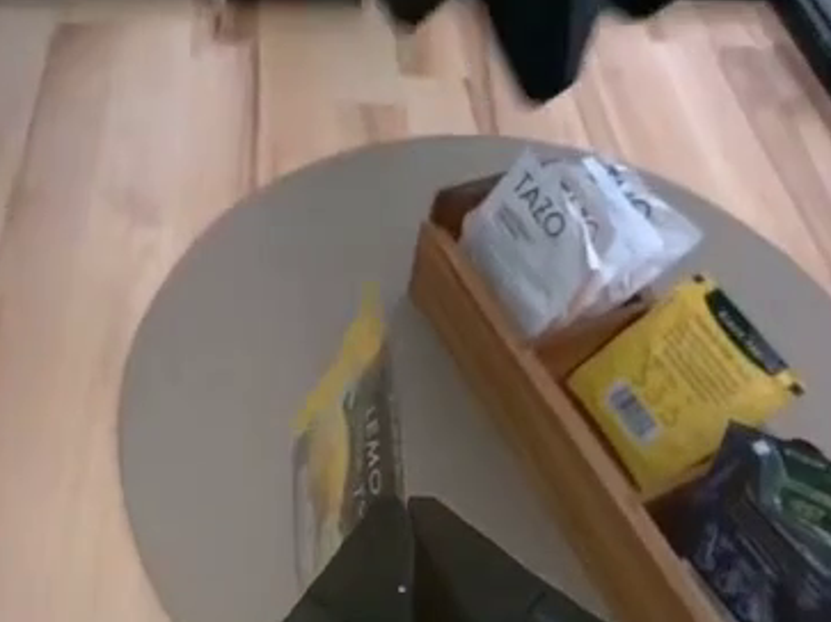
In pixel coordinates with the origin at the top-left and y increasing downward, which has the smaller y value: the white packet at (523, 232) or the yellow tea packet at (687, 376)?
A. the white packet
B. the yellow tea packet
A
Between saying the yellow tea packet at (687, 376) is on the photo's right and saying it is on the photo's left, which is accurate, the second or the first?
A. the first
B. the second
A
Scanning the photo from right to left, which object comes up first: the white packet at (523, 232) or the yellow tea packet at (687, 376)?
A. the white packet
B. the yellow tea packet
B
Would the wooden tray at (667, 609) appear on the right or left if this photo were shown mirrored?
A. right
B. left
B
